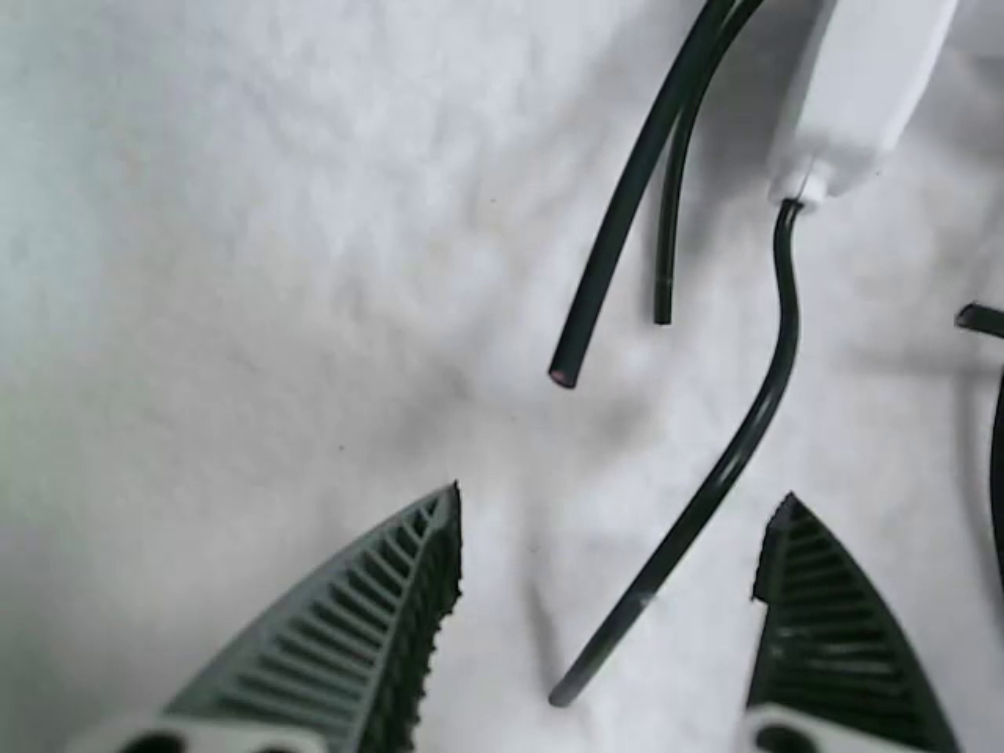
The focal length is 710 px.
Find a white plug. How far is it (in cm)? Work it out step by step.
Location: (873, 50)
Edge pixels: (797, 74), (908, 117)
Size in pixels = √((908 − 797)² + (117 − 74)²) = 119 px
Physical size ≈ 1.9 cm
Depth = focal length × physical size / size in pixels = 710 × 1.9 / 119 = 11.3 cm
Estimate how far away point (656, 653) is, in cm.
15.4
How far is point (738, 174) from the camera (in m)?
0.150
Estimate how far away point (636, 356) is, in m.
0.153
